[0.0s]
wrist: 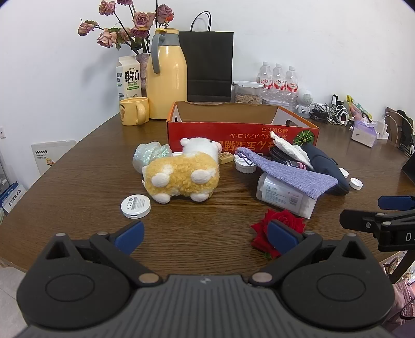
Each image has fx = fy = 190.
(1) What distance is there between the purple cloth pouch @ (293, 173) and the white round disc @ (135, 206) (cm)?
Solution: ~21.1cm
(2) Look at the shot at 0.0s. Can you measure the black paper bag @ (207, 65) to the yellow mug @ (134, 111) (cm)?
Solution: ~33.2cm
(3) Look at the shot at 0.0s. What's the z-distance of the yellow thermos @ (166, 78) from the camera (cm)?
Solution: ~54.3cm
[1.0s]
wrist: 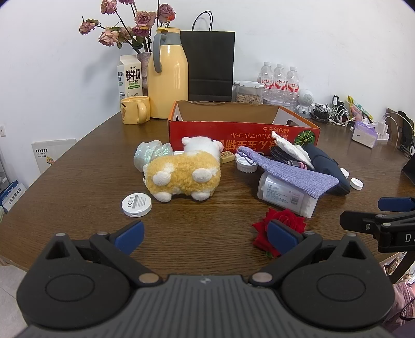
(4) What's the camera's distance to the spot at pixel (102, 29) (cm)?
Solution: ~61.7cm
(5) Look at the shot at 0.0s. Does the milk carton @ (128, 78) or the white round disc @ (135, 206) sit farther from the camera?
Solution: the milk carton
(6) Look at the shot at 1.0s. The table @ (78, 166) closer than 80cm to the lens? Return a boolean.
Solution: true
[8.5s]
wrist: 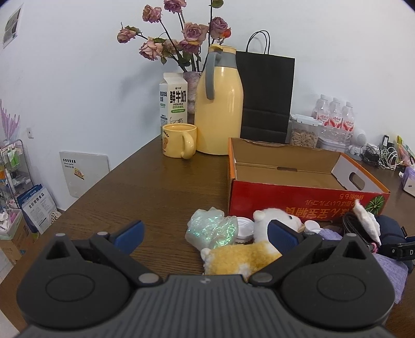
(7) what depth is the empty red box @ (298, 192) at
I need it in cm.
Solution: ~26.0cm
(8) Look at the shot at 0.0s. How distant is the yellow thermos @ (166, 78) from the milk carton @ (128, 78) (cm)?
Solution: ~17.2cm
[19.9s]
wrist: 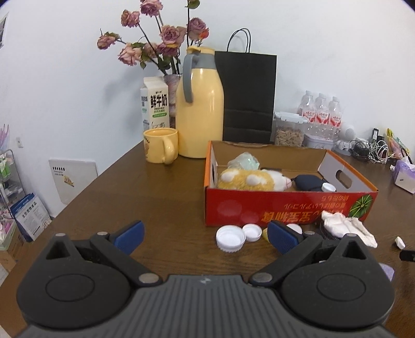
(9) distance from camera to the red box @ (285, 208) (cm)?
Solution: ~27.0cm
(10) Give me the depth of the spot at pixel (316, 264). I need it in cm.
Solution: ~6.1cm
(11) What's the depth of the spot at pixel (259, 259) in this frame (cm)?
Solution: ~23.3cm
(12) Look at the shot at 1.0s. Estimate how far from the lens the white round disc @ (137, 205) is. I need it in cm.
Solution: ~23.6cm
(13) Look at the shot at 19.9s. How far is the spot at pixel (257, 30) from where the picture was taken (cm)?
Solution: ~56.8cm
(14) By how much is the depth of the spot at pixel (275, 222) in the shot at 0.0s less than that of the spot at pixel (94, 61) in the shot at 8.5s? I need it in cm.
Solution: 58.6cm
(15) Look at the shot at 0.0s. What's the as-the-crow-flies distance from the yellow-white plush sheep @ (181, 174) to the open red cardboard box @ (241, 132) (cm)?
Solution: ~17.2cm
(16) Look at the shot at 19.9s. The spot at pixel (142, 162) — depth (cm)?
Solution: ~51.8cm
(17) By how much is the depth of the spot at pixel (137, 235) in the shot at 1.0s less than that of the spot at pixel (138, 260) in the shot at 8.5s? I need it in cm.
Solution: 9.1cm
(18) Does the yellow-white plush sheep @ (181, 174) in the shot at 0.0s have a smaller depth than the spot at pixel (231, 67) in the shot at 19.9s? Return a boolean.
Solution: true
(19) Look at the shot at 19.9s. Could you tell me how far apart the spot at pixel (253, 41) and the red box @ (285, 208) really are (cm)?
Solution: ~63.8cm
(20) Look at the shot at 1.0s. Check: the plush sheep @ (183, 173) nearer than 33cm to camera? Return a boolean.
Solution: true
